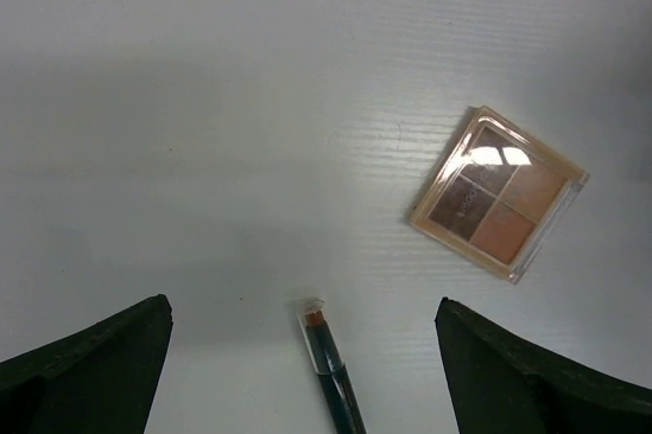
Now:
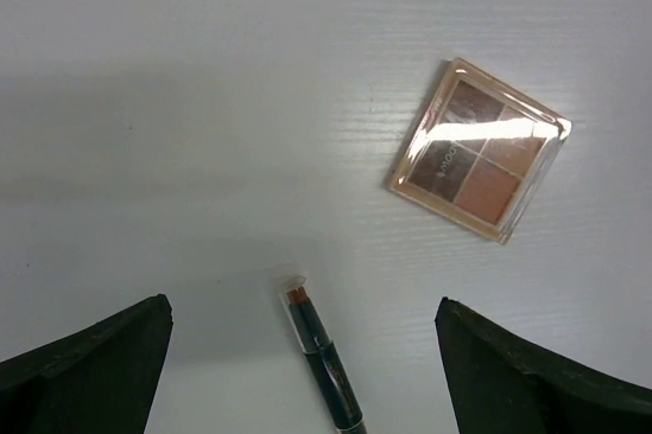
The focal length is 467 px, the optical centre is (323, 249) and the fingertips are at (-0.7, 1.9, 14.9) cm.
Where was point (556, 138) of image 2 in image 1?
[571, 189]
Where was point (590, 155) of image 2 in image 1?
[603, 208]
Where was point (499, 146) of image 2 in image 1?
[517, 191]
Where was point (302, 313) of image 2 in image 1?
[317, 336]
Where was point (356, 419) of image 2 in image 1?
out of view
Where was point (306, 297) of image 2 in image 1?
[323, 320]
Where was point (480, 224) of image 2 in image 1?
[494, 263]
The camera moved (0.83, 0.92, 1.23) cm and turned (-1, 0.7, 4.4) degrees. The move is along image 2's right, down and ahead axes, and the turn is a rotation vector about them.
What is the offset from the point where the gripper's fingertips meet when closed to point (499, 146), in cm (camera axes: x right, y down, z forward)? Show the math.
Same point in image 1: (517, 191)
Lens distortion: small
With the camera's turn undone = (517, 191) rotated by (1, -0.7, -4.4) degrees = (506, 169)
Shift in y = 169 − 146 = 23 px
Pixels from centre = 169 − 249 = -80 px
Depth = (focal length × move down − pixels from centre × move ahead) ÷ shift = (467 × 0.92 − (-80) × 1.23) ÷ 23 = (429.64 − (-98.4)) ÷ 23 = 528.04 ÷ 23 = 23.0 cm
Right of the camera = (x − centre x) × depth ÷ focal length = (499 − 323) × 23.0 ÷ 467 = 8.7 cm
Down from the camera = (y − centre y) × depth ÷ focal length = (146 − 249) × 23.0 ÷ 467 = -5.1 cm
From the fingertips = (right, down, depth) − fingertips = (8.7, -5.1, 23.0) − (-0.7, 1.9, 14.9) = (9.4, -7.0, 8.1) cm
If I closed now, would that point be between the fingertips? no
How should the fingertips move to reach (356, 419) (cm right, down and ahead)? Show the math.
Same point in image 1: out of view, so can't triangulate
Depth by eye ≈ 24.9 cm
Right of the camera = (x − centre x) × depth ÷ focal length = (356 − 323) × 24.9 ÷ 467 = 1.8 cm
Down from the camera = (y − centre y) × depth ÷ focal length = (419 − 249) × 24.9 ÷ 467 = 9.1 cm
From the fingertips = (right, down, depth) − fingertips = (1.8, 9.1, 24.9) − (-0.7, 1.9, 14.9) = (2.5, 7.2, 10.0) cm
If I closed now, would that point be between the fingertips? no
